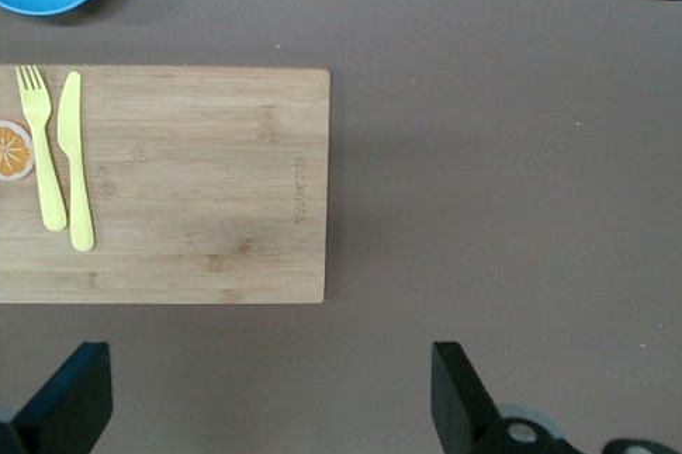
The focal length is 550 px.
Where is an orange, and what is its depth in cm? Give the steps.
Location: (3, 148)
Opposite edges: (2, 120), (2, 179)
Apparent size = 179 - 120 = 59 px
Actual size ~ 5.5 cm
Distance = focal length * actual size / apparent size = 550 * 5.5 / 59 = 51.3 cm
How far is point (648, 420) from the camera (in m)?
0.617
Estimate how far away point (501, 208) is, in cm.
55.7
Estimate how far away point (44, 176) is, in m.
0.506
